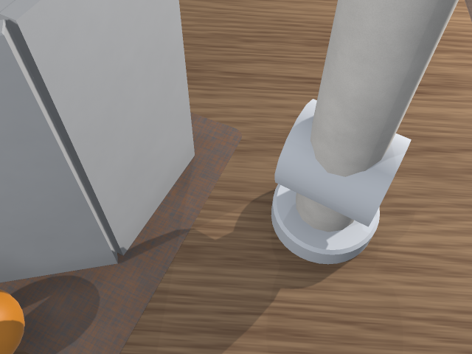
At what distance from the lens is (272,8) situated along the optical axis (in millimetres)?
818

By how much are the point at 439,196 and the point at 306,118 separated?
10.29 inches

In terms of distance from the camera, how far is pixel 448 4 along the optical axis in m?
0.28

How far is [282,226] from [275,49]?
341mm

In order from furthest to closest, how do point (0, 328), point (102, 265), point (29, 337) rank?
1. point (102, 265)
2. point (29, 337)
3. point (0, 328)

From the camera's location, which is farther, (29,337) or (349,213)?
(29,337)

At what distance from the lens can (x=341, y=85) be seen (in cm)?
35.5

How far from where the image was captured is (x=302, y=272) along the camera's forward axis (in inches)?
21.71

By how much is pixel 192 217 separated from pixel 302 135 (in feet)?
0.66

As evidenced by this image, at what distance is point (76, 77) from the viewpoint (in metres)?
0.35

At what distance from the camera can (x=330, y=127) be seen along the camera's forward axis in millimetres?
400

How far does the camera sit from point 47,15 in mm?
298

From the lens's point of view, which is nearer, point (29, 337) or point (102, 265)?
point (29, 337)

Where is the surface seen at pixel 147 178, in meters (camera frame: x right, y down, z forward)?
(-0.101, 0.002, 0.533)

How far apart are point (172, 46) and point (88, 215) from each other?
7.26 inches

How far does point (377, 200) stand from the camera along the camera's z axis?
437 millimetres

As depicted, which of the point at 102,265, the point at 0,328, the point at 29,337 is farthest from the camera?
the point at 102,265

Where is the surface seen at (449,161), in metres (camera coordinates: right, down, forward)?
(0.292, -0.021, 0.642)

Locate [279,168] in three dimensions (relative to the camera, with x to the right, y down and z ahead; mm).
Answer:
(44, -9, 472)

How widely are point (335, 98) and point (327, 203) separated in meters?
0.14

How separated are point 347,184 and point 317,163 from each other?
1.35 inches

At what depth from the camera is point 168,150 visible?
0.56m

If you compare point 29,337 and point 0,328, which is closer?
point 0,328
